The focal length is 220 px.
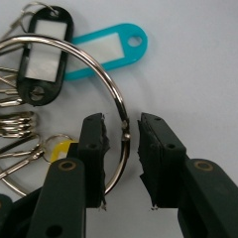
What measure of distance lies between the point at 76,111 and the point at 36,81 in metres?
0.027

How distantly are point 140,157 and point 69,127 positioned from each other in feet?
0.144

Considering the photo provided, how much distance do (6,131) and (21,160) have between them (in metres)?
0.019

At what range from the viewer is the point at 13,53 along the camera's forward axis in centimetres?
10.8

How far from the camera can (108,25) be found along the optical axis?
10.5 centimetres

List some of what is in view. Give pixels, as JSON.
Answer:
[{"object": "key ring", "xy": [42, 114]}]

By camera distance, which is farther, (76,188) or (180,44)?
(180,44)

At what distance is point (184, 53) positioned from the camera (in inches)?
4.24

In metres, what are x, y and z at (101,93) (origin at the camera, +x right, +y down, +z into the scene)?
(-0.009, -0.013, 0.112)

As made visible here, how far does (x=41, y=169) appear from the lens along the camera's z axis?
0.120 m

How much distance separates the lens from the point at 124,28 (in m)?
0.102

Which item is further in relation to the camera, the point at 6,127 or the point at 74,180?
the point at 6,127

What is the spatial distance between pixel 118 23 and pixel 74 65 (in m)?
0.030

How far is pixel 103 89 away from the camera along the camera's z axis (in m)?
0.111

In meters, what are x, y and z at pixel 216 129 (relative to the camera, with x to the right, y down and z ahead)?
(0.050, 0.005, 0.115)

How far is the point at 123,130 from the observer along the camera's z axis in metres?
0.082

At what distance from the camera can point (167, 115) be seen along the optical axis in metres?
0.114

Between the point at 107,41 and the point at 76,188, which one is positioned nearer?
the point at 76,188
